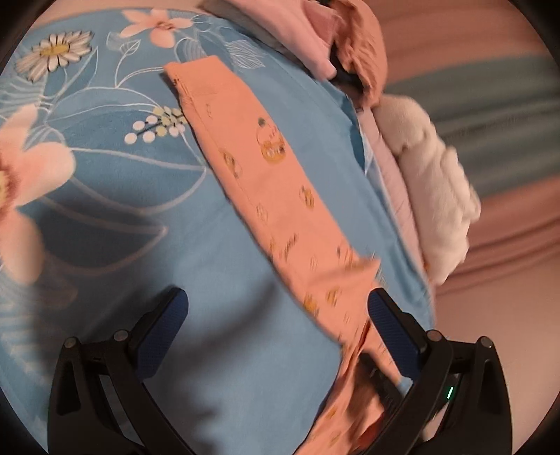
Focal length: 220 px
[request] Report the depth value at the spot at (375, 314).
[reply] 97 mm.
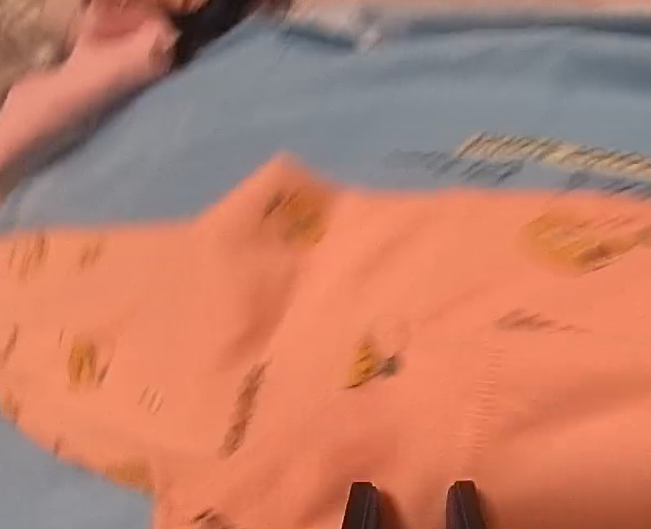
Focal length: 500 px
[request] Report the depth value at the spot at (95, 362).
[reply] 201 mm.
